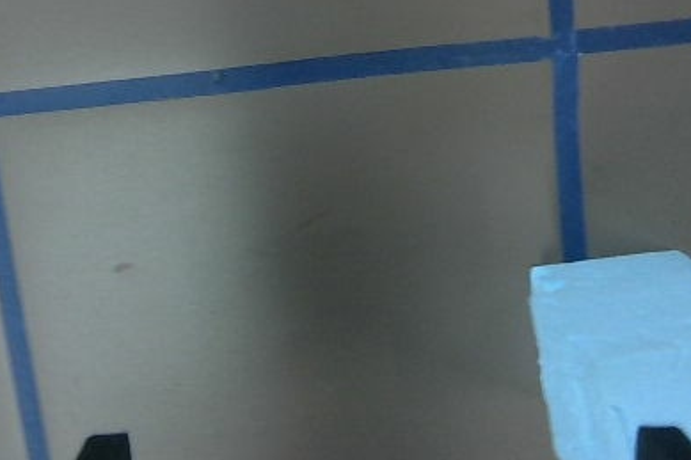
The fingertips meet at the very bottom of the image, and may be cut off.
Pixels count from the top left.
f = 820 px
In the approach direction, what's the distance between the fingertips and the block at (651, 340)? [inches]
approximately 3.4 inches
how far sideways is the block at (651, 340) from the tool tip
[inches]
right: 3.5 inches
